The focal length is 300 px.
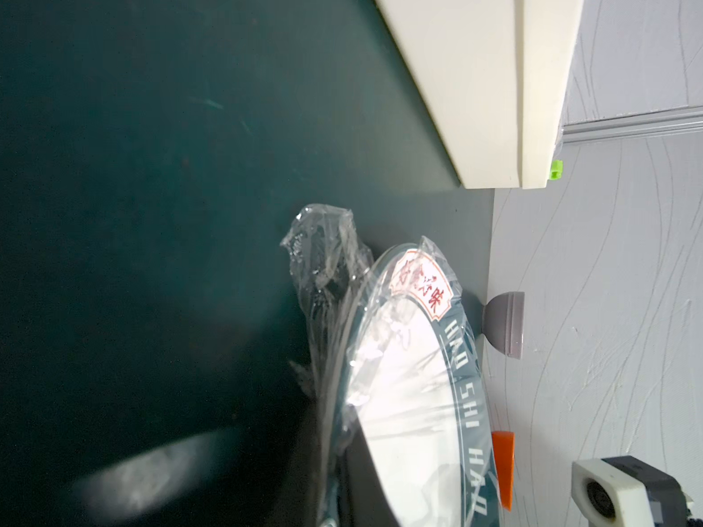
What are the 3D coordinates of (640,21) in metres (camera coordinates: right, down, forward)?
(0.498, -0.394, 0.553)

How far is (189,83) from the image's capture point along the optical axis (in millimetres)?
58

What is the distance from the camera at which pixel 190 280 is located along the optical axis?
62 millimetres

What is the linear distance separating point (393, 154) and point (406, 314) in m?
0.076

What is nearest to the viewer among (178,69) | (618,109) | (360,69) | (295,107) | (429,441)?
(178,69)

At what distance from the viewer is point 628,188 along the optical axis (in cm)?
63.1

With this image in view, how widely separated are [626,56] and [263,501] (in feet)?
2.674

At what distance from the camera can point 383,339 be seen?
129 mm

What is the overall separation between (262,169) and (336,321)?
4.8 centimetres

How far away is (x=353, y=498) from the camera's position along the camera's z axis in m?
0.062

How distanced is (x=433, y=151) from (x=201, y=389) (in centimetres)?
20.3

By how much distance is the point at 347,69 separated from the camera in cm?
11.1

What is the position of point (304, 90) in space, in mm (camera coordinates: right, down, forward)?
(-15, -50, 90)

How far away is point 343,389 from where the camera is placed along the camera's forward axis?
3.28 inches

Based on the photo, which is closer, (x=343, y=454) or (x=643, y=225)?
(x=343, y=454)

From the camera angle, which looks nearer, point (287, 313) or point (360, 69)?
point (287, 313)

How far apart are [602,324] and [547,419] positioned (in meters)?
0.198

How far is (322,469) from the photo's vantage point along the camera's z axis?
0.242 ft

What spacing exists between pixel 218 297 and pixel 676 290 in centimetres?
78.5

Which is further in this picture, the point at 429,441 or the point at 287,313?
the point at 429,441

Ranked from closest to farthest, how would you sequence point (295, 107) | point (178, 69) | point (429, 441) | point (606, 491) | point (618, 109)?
point (178, 69) → point (295, 107) → point (429, 441) → point (606, 491) → point (618, 109)

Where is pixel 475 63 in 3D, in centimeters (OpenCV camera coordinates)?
(5.9, -9.1, 14.8)

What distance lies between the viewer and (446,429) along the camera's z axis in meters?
0.184
